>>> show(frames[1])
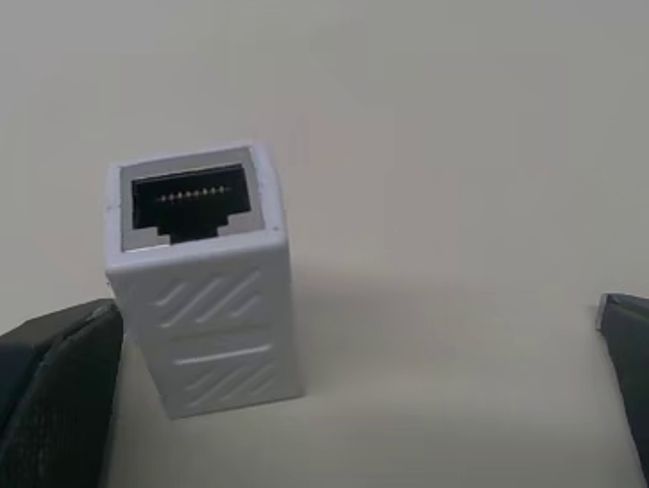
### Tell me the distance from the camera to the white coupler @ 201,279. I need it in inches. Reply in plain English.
3.3 inches.

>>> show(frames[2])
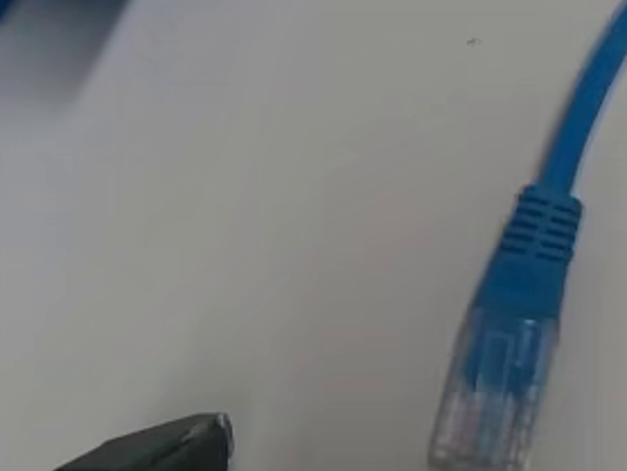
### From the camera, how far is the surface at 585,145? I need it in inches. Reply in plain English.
5.6 inches or so.

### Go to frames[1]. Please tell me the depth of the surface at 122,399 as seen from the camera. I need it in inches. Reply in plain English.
Roughly 4.1 inches from the viewpoint.

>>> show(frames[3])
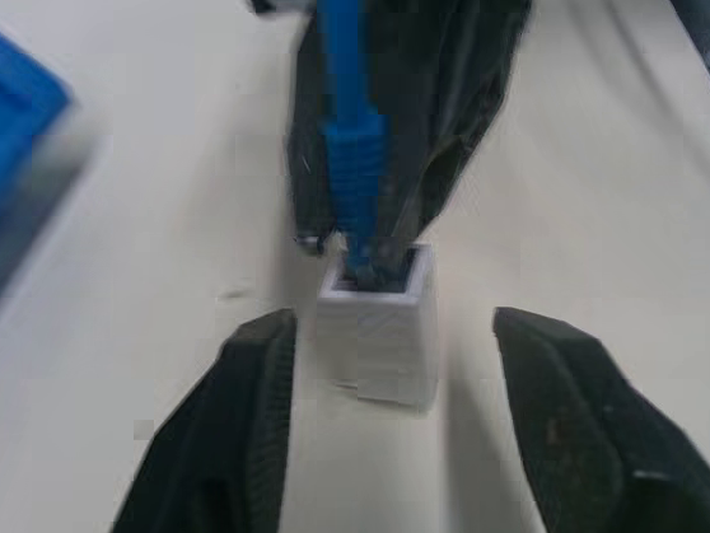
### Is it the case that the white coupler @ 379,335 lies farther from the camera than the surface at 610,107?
no

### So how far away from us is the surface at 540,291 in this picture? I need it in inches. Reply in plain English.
It's roughly 5.3 inches from the lens.

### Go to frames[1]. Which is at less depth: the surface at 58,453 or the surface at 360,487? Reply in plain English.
The nearer one is the surface at 58,453.

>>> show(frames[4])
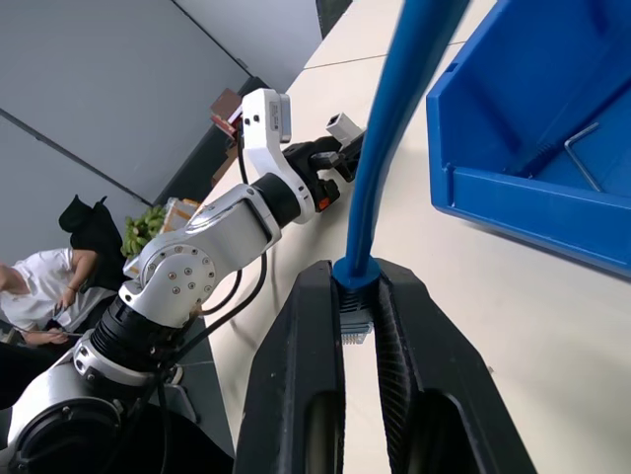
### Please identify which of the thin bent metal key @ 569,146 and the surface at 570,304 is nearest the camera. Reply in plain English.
the surface at 570,304

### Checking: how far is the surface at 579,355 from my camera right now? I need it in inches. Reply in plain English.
6.5 inches, roughly.

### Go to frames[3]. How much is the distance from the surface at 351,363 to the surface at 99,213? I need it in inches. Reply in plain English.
My estimate is 4.3 inches.

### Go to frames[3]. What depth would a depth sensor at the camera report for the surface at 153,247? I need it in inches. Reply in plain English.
I'd say 6.1 inches.

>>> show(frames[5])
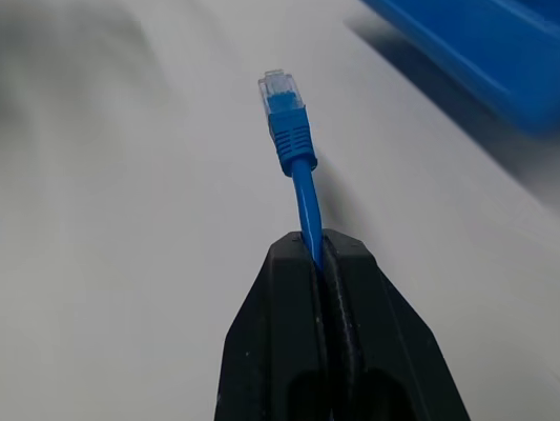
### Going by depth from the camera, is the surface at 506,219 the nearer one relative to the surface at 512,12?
no

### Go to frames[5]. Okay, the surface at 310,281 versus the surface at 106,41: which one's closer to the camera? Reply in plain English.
Looks like the surface at 310,281.

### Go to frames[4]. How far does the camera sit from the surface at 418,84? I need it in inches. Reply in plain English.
I'd say 2.2 inches.

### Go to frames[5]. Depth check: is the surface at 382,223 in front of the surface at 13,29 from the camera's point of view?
yes

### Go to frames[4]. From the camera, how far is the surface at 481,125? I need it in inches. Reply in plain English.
That's 8.3 inches.

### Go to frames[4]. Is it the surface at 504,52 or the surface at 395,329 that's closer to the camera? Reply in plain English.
The surface at 395,329, it seems.

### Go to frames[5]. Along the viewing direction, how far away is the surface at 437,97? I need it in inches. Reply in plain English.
Close to 7.2 inches.

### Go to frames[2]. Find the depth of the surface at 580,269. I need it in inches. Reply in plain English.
Roughly 5.1 inches from the viewpoint.

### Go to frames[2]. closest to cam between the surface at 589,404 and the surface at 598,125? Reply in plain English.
The surface at 589,404 is closest.

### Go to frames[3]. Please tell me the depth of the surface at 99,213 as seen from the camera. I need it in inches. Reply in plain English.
About 6.5 inches from the camera.

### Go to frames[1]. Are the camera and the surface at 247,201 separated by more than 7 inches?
no

